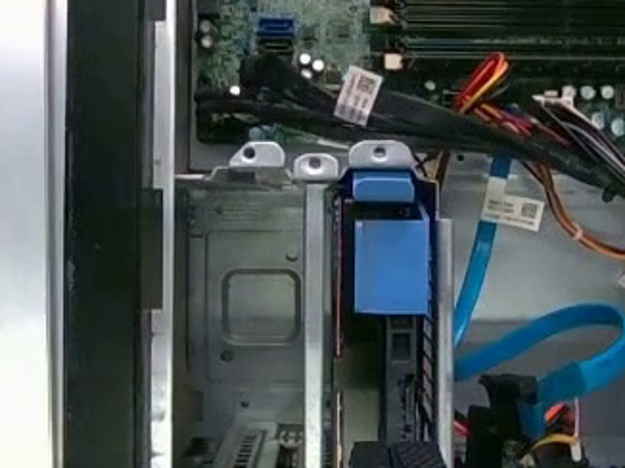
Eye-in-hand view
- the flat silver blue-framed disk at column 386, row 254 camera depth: 21.3 cm.
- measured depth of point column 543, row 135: 29.6 cm.
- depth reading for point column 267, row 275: 36.8 cm.
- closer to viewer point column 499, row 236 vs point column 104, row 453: Point column 104, row 453.
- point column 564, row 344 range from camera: 36.9 cm.
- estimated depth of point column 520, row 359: 36.9 cm.
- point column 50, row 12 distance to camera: 36.9 cm.
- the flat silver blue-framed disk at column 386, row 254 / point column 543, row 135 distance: 11.8 cm.
